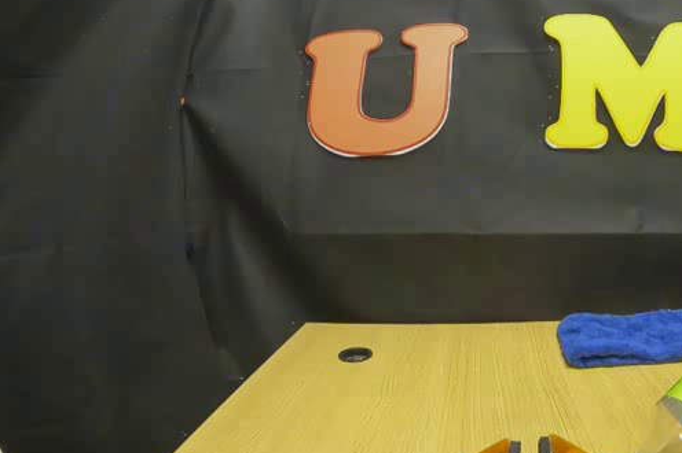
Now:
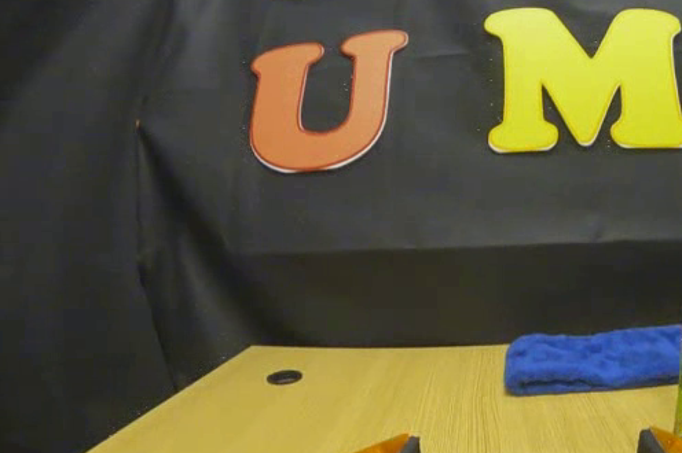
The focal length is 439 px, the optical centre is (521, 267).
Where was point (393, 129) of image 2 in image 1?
[455, 121]
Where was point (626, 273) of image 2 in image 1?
[660, 262]
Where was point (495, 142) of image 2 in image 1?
[551, 138]
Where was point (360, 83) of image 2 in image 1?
[422, 74]
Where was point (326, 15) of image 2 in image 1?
[382, 3]
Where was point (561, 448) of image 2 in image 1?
[627, 411]
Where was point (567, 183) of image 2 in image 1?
[613, 179]
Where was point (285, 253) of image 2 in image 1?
[345, 234]
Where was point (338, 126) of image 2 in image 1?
[400, 115]
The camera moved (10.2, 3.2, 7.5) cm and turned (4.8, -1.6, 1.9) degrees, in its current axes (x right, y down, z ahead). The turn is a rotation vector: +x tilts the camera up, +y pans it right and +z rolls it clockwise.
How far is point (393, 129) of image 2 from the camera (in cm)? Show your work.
In image 1: (455, 121)
Lens distortion: too large to triangulate
Estimated depth ≈ 64.0 cm
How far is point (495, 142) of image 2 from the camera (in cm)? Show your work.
In image 1: (551, 138)
Lens distortion: too large to triangulate
Estimated depth ≈ 63.8 cm
